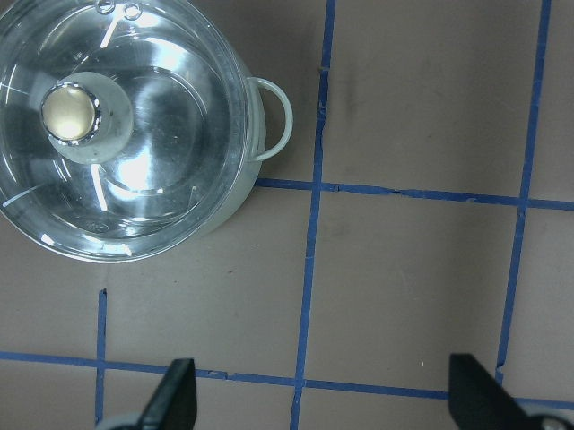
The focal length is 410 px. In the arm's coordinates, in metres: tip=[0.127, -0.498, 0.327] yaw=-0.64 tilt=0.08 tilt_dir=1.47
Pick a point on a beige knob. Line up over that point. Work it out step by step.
Beige knob: pixel (68, 109)
Where the gripper would land: (312, 257)
Gap right in the picture ≈ -0.170 m
Gap up in the picture ≈ 0.131 m
Picture right, in the arm's axes = (cos(yaw), sin(yaw)) = (cos(-0.64), sin(-0.64)) = (0.802, -0.597)
Picture up, in the arm's axes = (-sin(yaw), cos(yaw)) = (0.597, 0.802)
Move = gap right × picture right + gap up × picture up = -0.170 × (0.802, -0.597) + 0.131 × (0.597, 0.802) = (-0.058, 0.207) m
Target = tip + move = (0.127, -0.498) + (-0.058, 0.207) = (0.069, -0.291) m
Distance to move = √((-0.058)² + 0.207²) = 0.215 m
Lined up before the move (within 0.02 m)? 0.215 ≥ 0.02, so no
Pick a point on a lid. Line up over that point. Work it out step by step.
Lid: pixel (124, 124)
Where the gripper would land: (312, 257)
Gap right in the picture ≈ -0.142 m
Gap up in the picture ≈ 0.126 m
Picture right, in the arm's axes = (cos(yaw), sin(yaw)) = (cos(-0.64), sin(-0.64)) = (0.802, -0.597)
Picture up, in the arm's axes = (-sin(yaw), cos(yaw)) = (0.597, 0.802)
Move = gap right × picture right + gap up × picture up = -0.142 × (0.802, -0.597) + 0.126 × (0.597, 0.802) = (-0.039, 0.186) m
Target = tip + move = (0.127, -0.498) + (-0.039, 0.186) = (0.088, -0.312) m
Distance to move = √((-0.039)² + 0.186²) = 0.190 m
Lined up before the move (within 0.02 m)? 0.190 ≥ 0.02, so no
